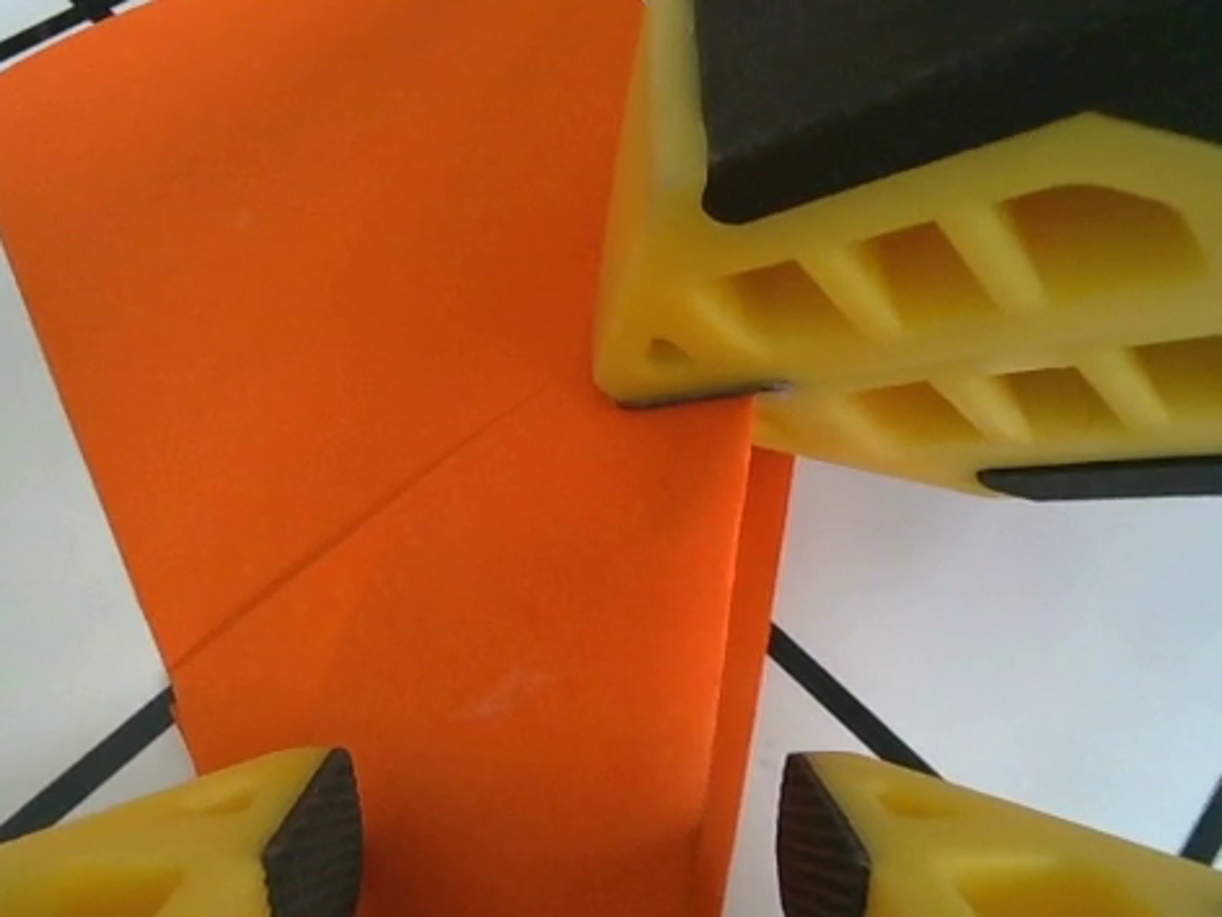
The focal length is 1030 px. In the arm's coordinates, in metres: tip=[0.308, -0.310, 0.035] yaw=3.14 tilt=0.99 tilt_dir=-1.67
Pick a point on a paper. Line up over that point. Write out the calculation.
Paper: at (407, 317)
Where the gripper would land: (537, 837)
Offset right in the image ≈ -0.019 m
Offset up in the image ≈ 0.069 m
Image right, in the arm's axes = (cos(yaw), sin(yaw)) = (cos(3.14), sin(3.14)) = (-1.000, 0.002)
Image up, in the arm's axes = (-sin(yaw), cos(yaw)) = (-0.002, -1.000)
Move = offset right * image right + offset up * image up = -0.019 * (-1.000, 0.002) + 0.069 * (-0.002, -1.000) = (0.019, -0.069) m
Goal = tip + move = (0.308, -0.310) + (0.019, -0.069) = (0.327, -0.379) m
Distance to move = sqrt(0.019^2 + (-0.069)^2) = 0.072 m
Lined up to begin with (within 0.02 m)? 0.072 >= 0.02, so no
